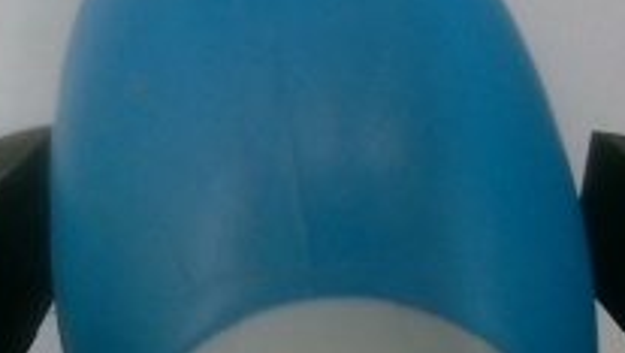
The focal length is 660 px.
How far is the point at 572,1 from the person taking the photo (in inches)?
8.36

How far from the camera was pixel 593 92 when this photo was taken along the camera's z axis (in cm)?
22.1

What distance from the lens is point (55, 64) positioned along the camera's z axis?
21.0 centimetres

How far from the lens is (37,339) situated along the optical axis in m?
0.24

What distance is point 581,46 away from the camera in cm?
21.7

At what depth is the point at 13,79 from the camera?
21.0 cm
